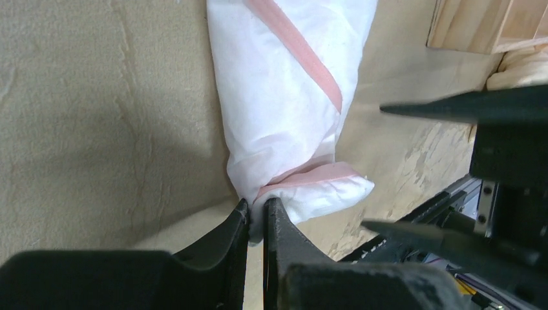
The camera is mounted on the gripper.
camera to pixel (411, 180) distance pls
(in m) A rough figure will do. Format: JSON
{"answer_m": 0.34}

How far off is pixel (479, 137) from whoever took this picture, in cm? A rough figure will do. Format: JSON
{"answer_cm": 19}

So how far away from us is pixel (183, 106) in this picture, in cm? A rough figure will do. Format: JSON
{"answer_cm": 12}

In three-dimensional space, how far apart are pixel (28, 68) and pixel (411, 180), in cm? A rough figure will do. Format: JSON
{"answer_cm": 36}

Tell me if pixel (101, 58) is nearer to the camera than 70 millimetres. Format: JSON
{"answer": false}

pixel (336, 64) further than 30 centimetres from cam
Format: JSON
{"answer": false}

